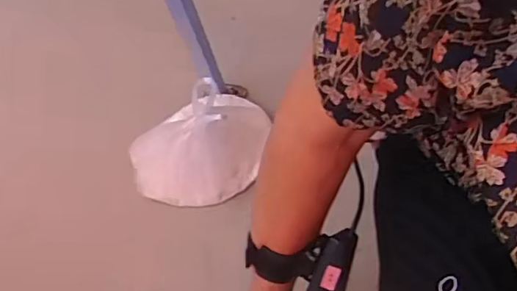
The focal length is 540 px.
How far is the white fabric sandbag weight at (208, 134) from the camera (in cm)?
80.6
